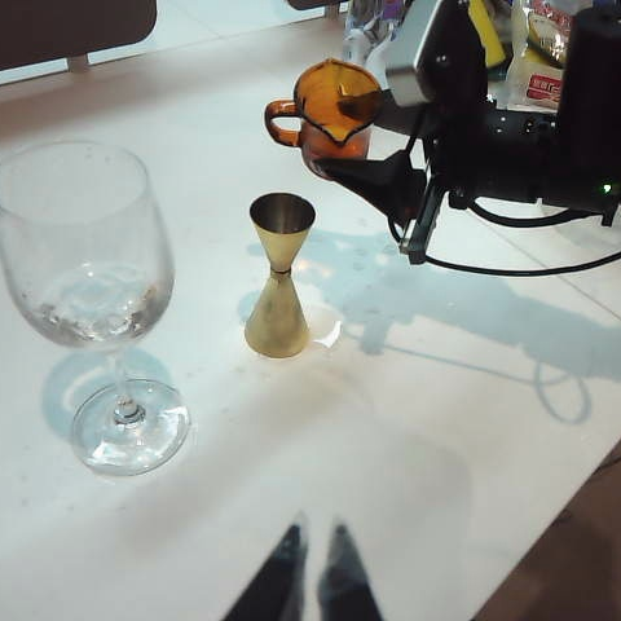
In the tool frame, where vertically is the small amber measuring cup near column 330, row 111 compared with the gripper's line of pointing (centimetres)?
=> 0.6 up
